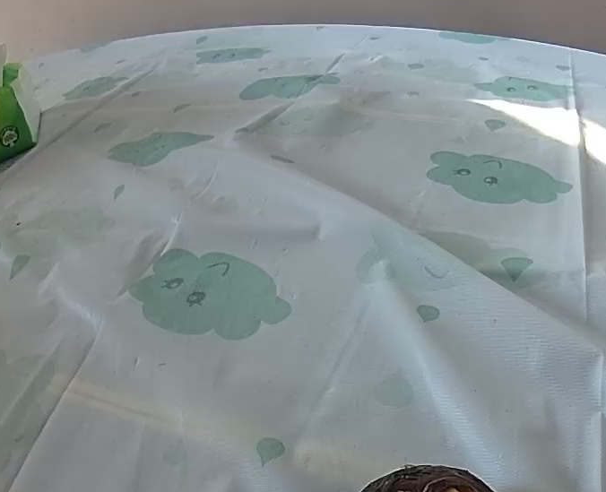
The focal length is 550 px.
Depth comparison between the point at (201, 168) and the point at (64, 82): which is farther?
The point at (64, 82).

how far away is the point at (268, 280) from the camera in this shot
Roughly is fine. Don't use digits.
Twenty centimetres.

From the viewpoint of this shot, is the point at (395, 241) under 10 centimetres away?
No.

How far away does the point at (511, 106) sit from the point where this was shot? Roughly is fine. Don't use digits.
Thirty-one centimetres.

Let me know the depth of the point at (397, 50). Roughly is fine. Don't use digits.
Forty-one centimetres.

